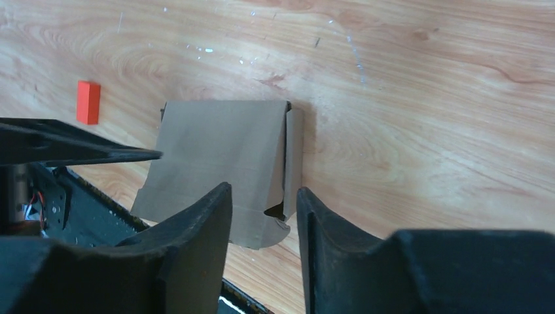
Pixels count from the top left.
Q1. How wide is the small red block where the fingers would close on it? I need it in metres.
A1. 0.026

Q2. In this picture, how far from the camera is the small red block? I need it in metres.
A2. 0.334

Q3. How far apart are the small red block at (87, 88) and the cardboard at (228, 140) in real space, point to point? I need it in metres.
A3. 0.232

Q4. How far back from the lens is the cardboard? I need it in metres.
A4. 0.218

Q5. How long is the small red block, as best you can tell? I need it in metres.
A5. 0.051

